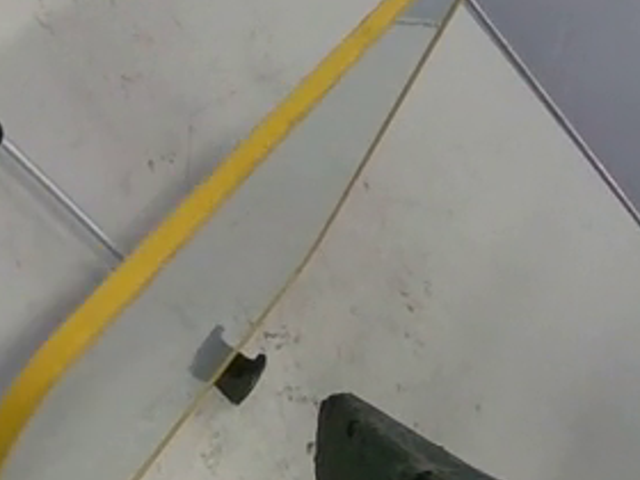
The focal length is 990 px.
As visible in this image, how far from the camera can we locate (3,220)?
0.410 metres

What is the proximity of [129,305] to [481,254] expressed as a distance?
485 millimetres

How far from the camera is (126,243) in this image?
45.3 centimetres

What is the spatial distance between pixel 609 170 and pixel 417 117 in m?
0.271

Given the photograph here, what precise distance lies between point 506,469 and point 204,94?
0.262m

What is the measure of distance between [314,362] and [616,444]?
0.242m

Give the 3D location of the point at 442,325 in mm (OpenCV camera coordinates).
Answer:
(65, 49, 587)

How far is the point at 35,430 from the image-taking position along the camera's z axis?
0.163m

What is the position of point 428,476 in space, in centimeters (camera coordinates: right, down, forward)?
(1.1, 2.5, 10.9)

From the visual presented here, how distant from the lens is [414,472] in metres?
0.111

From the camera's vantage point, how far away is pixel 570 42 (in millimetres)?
830

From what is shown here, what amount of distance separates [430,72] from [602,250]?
174mm

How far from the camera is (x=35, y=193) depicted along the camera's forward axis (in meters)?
0.428

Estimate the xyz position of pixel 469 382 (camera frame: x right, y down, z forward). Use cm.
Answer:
(7.9, 8.0, 58.2)

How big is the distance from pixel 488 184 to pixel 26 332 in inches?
14.42

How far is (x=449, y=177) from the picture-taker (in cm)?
65.2

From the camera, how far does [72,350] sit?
159 mm

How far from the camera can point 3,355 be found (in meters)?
0.384
